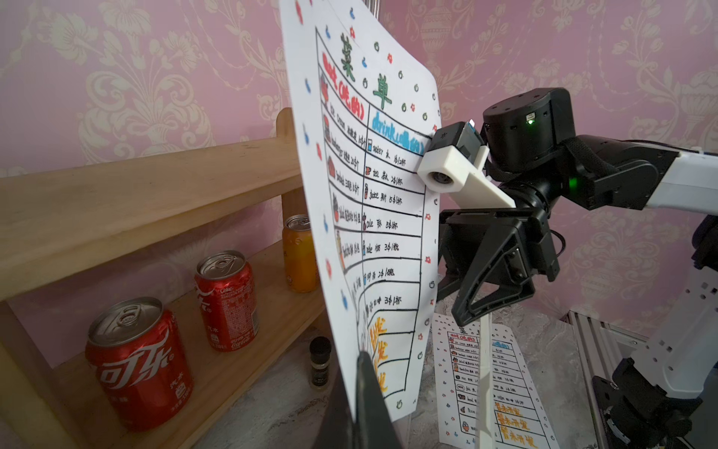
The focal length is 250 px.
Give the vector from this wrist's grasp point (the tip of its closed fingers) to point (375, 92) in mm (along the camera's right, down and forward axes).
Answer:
(11, -123, 57)

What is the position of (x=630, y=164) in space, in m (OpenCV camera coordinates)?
(0.253, -0.048, 0.231)

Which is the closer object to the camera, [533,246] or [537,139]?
[533,246]

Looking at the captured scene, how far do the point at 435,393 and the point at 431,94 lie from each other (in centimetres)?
54.2

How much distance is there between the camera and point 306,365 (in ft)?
1.82

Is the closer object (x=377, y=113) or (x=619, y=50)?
(x=377, y=113)

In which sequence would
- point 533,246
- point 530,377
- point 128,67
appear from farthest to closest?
point 530,377 → point 128,67 → point 533,246

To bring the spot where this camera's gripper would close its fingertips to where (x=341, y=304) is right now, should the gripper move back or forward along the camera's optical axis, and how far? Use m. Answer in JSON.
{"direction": "back", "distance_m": 0.018}

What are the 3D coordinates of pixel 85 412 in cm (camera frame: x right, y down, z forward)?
(-28.3, 18.7, 26.1)

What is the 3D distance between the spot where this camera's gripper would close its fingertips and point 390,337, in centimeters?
10.0

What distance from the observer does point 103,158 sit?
33.5 cm

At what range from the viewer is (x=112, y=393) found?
0.723 ft

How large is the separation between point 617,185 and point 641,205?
0.04 metres

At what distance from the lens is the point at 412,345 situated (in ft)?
0.66

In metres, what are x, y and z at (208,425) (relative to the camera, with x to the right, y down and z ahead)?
(-0.159, 0.205, 0.269)

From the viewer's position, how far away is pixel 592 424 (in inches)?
19.00

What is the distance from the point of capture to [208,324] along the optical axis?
12.13 inches

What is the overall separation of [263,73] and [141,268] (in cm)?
39.8

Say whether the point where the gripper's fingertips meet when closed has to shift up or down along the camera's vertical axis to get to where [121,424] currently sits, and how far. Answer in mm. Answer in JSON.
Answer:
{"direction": "down", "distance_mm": 137}

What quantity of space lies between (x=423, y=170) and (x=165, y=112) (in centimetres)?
40.8

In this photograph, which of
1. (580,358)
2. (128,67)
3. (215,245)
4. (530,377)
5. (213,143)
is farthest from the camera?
(580,358)

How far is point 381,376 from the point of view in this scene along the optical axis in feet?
0.59

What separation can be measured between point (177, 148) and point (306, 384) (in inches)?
18.84

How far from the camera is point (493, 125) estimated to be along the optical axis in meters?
0.25

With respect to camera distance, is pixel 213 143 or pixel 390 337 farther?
pixel 213 143

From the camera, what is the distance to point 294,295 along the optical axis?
0.43m

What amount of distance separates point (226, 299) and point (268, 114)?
0.39 m
